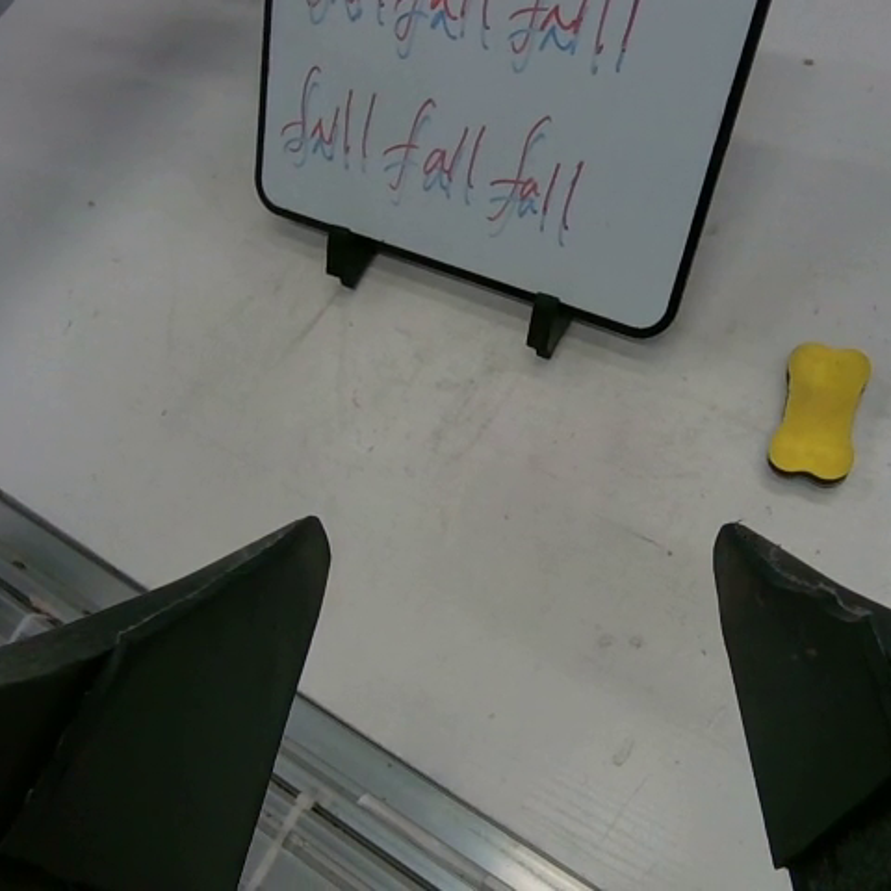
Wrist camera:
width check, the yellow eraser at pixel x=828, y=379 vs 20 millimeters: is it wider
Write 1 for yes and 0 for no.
1
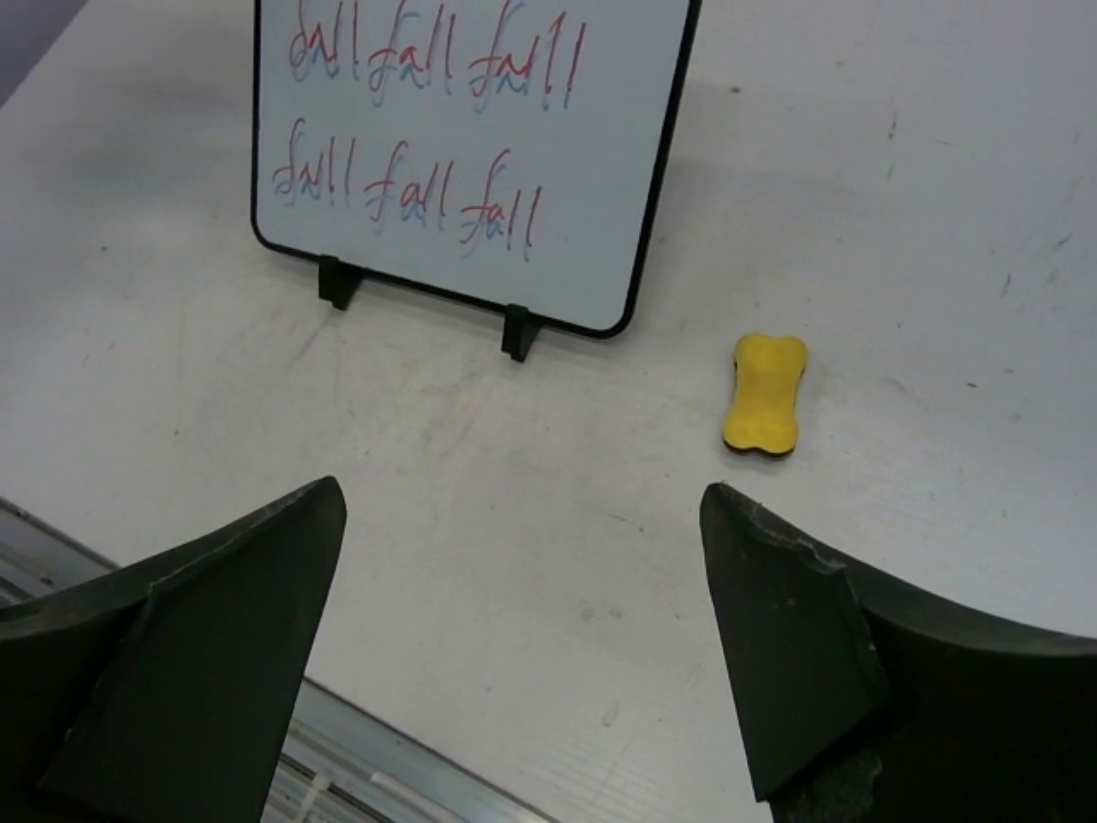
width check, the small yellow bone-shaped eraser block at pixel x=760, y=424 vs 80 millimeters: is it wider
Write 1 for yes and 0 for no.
0
